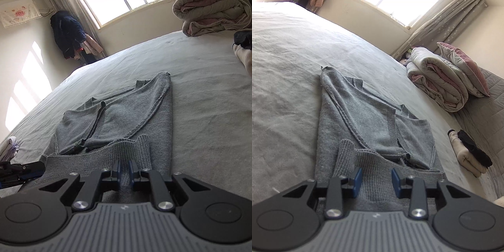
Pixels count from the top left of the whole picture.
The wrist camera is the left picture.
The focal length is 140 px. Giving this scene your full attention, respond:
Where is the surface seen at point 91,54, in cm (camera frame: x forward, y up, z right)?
(236.6, 132.8, -63.3)

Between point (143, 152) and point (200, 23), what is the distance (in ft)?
2.754

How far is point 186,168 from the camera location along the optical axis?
0.456 feet

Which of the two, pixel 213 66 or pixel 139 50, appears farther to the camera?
pixel 139 50

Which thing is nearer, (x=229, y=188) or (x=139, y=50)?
(x=229, y=188)

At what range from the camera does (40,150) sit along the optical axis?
1.180 feet

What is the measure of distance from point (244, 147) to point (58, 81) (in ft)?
8.382

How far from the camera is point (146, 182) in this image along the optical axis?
0.088 metres

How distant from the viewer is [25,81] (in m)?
1.635

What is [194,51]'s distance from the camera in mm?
410

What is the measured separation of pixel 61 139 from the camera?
318mm

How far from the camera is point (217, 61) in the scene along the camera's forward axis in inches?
11.20

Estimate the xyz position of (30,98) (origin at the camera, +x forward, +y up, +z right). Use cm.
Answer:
(171.9, 41.1, -137.3)

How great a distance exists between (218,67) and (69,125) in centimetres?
40.1

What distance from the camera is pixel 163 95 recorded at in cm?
24.8

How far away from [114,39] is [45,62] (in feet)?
4.097

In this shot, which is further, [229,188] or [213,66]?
[213,66]

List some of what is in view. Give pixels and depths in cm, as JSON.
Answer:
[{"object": "cardigan", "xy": [122, 116], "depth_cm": 26.5}, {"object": "ribbed hem", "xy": [102, 155], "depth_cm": 17.0}]
